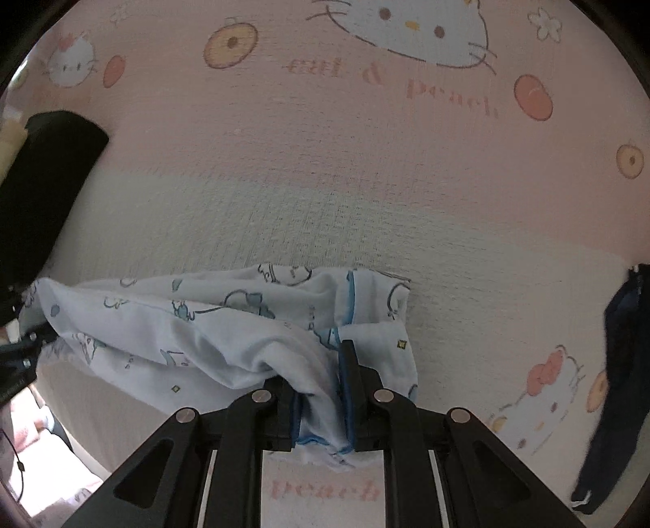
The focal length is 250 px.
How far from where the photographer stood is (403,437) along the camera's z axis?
5.9 centimetres

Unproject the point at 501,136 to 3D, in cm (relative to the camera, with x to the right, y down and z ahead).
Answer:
(18.0, -14.2, 17.7)

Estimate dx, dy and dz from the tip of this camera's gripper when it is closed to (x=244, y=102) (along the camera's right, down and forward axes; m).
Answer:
(-0.074, -0.194, 0.050)

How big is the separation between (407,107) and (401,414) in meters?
0.231

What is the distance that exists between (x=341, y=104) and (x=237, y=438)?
235 millimetres

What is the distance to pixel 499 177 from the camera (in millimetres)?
180

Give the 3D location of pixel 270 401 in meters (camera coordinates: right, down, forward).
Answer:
(-0.019, 0.043, 0.077)

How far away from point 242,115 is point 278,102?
34 mm

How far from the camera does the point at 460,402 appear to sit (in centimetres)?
15.4

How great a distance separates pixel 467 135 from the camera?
0.180 m

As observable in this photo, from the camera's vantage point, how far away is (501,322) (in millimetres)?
162

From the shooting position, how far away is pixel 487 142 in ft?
0.589

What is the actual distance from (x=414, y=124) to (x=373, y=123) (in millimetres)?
38

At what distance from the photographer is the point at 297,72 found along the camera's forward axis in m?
0.175

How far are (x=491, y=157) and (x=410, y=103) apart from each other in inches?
3.64

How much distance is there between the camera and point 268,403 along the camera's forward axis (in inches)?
3.01

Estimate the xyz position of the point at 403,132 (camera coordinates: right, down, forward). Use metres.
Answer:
(0.068, -0.123, 0.183)

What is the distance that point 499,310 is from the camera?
0.164 m

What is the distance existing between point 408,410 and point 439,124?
0.227m
